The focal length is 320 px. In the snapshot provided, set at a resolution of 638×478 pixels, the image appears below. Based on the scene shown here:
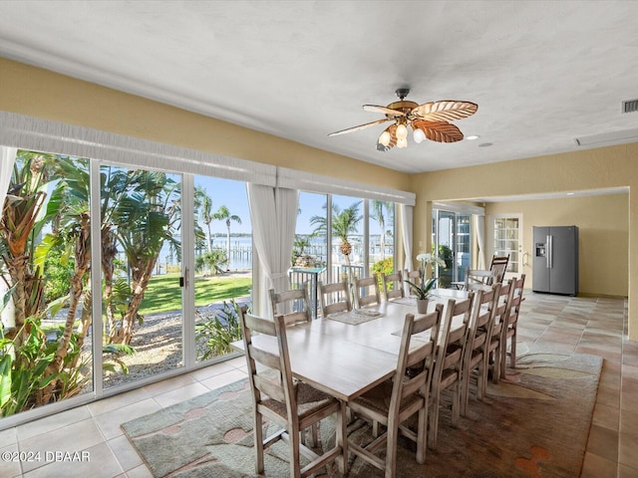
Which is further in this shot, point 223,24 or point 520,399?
point 520,399

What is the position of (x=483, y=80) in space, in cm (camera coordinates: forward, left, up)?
(265, -135, 130)

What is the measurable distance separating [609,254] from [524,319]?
400 centimetres

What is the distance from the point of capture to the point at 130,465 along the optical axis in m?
2.04

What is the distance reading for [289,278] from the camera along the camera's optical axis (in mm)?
4234

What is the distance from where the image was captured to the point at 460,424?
247cm

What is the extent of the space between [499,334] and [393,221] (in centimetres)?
350

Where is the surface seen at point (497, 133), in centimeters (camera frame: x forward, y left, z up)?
(403, -222, 131)

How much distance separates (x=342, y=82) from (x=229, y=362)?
311 cm

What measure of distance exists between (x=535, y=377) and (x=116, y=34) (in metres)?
4.59

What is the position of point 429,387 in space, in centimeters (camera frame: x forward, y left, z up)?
(202, -69, -93)

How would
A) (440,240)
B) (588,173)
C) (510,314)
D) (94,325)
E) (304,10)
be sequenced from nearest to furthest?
(304,10) < (94,325) < (510,314) < (588,173) < (440,240)

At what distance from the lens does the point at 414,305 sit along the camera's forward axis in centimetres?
339

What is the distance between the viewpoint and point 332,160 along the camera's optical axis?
4879 millimetres

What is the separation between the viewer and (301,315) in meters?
2.68

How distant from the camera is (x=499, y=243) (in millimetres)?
9422

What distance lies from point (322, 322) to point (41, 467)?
2041 millimetres

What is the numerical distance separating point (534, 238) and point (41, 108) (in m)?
9.52

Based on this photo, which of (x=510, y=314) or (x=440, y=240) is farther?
(x=440, y=240)

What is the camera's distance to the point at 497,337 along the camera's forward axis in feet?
10.3

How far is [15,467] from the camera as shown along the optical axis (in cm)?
203

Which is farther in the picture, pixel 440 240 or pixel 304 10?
pixel 440 240

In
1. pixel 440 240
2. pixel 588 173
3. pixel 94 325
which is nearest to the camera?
pixel 94 325
